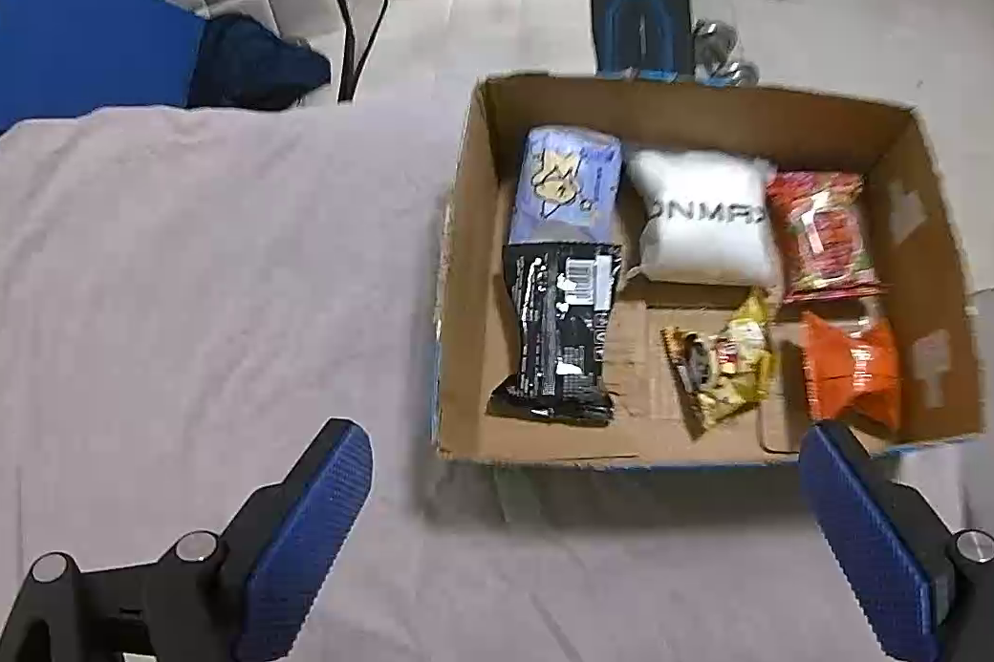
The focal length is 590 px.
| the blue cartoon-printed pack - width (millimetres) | 69 |
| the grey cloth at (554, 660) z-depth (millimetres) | 323 |
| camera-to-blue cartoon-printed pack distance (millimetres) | 409 |
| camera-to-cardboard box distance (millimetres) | 422 |
